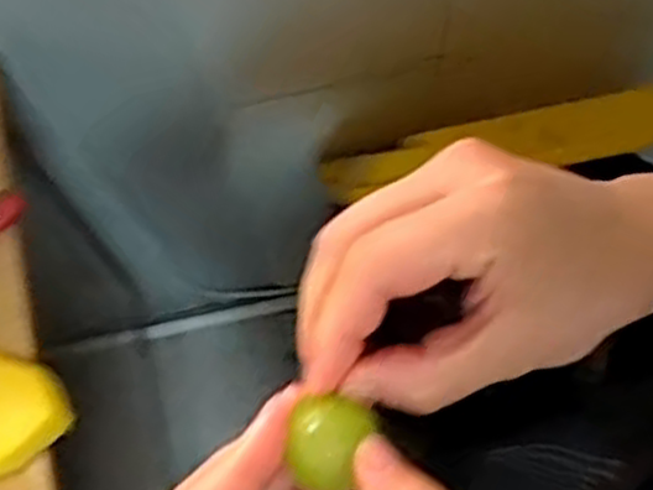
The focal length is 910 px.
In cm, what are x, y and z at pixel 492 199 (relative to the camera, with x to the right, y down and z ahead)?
(4.6, -1.3, 24.7)

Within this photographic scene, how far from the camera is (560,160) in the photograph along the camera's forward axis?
26.33 inches

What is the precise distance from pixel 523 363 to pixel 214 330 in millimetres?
1117

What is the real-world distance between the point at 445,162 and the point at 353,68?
1.843 feet

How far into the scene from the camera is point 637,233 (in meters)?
0.276

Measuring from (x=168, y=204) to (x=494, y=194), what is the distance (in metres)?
0.767

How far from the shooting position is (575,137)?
668 mm

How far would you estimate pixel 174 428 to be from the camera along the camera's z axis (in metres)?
1.331

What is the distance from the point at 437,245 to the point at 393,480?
6.7cm

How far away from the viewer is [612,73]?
1027 millimetres

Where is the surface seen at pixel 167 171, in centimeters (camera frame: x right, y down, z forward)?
(-15.7, -7.5, 91.1)

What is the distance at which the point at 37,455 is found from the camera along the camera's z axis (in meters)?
0.522

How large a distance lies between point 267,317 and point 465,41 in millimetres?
661

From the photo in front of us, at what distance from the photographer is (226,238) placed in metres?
1.114

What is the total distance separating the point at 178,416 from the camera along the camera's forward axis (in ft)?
4.391

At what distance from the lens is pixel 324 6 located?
728 mm

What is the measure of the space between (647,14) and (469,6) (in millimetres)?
261

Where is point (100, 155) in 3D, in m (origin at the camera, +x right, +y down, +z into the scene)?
(-0.207, -0.084, 0.845)
